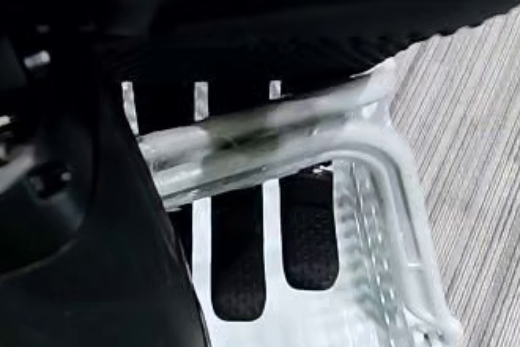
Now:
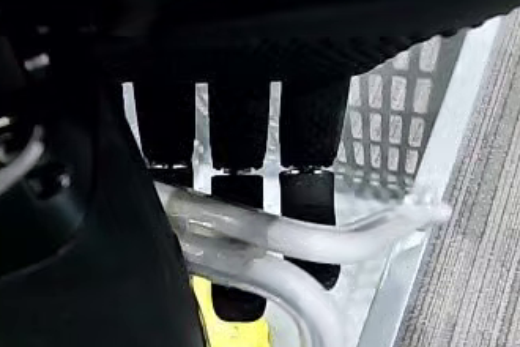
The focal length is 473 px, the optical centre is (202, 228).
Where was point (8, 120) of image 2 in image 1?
on the gripper
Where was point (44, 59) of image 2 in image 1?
on the gripper
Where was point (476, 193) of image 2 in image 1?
out of view
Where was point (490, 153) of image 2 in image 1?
out of view
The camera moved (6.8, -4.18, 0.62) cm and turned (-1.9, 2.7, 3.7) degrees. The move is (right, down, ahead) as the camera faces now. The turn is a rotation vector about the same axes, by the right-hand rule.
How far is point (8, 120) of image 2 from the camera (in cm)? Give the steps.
Same point in image 1: it moves with the camera, so can't triangulate
Estimated depth: about 6.0 cm
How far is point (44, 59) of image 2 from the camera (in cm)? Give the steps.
Same point in image 1: it moves with the camera, so can't triangulate
Estimated depth: about 5.9 cm
